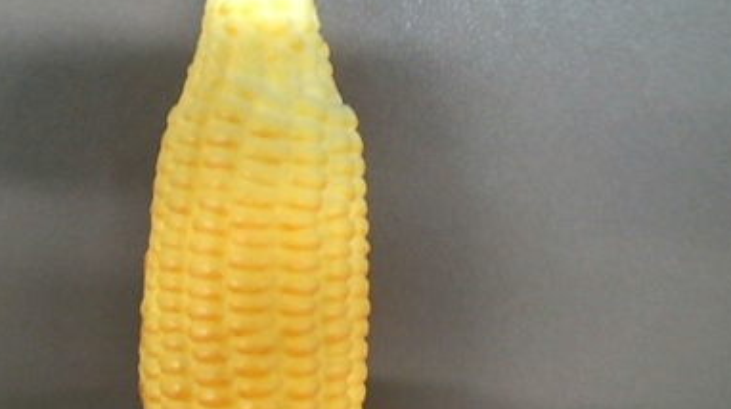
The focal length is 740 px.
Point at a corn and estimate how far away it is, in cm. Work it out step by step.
Position in the image: (253, 308)
Edges: (146, 285), (366, 294)
Span in pixels = √((366 − 146)² + (294 − 285)²) = 220 px
Real span ≈ 4.1 cm
Depth = focal length × real span / span in pixels = 740 × 4.1 / 220 = 13.8 cm
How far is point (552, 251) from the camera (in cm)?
16.7
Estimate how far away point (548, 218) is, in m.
0.165
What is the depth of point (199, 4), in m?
0.159
